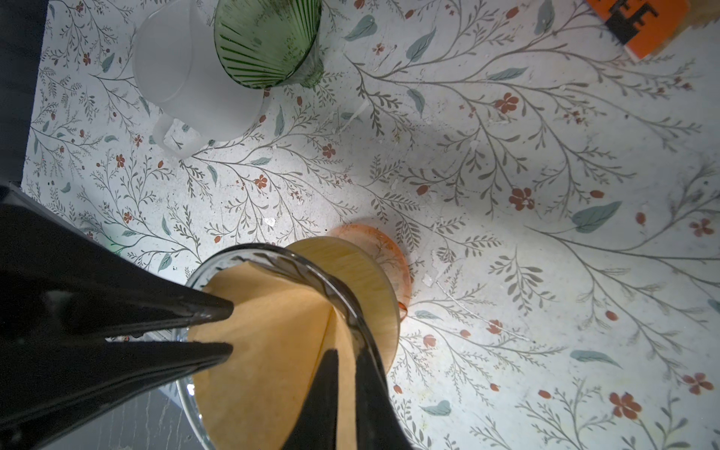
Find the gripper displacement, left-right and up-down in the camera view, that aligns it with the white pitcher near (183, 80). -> Left by 13.5 centimeters, up by 9.0 centimeters
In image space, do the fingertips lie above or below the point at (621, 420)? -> Above
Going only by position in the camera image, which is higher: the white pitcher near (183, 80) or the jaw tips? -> The white pitcher near (183, 80)
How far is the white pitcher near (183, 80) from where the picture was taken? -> About 21.3 centimeters
